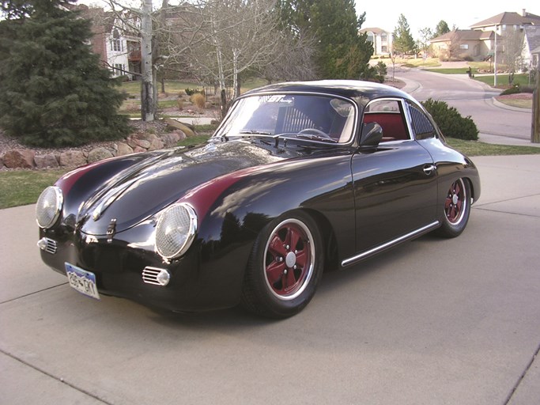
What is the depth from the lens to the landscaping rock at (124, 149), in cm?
1084.4
